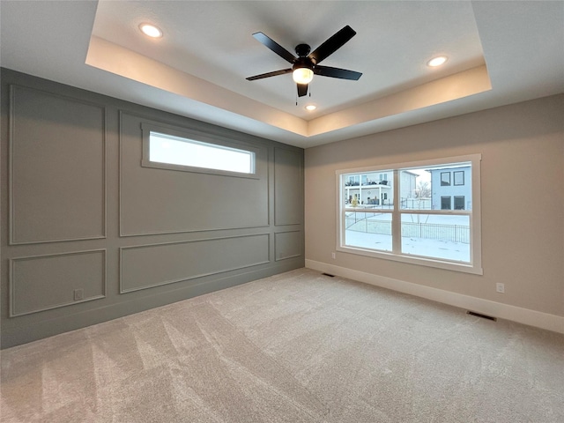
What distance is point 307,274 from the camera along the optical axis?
15.2 ft

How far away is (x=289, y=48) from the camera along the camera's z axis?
2346mm

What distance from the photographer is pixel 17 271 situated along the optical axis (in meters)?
2.26

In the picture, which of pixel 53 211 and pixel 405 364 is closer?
pixel 405 364

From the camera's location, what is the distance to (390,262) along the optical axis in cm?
390

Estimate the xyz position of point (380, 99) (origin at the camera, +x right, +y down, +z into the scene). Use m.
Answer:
(1.41, -1.61, 3.36)

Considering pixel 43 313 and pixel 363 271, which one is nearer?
pixel 43 313

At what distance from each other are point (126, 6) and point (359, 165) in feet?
12.0

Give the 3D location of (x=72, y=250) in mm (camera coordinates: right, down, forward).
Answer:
(-2265, 424, 2539)

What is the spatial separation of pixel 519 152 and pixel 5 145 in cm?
545

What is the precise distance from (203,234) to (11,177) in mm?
2049

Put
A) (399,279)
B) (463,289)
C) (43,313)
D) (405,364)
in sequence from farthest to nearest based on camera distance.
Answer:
1. (399,279)
2. (463,289)
3. (43,313)
4. (405,364)

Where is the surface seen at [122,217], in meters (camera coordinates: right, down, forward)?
(-1.94, 0.07, 2.85)

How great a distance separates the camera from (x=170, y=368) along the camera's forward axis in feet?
6.34

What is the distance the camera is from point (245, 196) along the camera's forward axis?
4152 millimetres

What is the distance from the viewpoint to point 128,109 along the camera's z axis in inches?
114

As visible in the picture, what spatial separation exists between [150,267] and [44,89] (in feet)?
7.21

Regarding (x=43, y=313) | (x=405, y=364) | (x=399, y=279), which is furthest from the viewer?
(x=399, y=279)

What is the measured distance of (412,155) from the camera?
3.65 meters

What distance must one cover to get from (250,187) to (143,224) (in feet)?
5.98

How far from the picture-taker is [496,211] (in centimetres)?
294

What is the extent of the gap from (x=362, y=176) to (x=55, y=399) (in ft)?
15.0

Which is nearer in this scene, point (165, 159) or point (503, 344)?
point (503, 344)
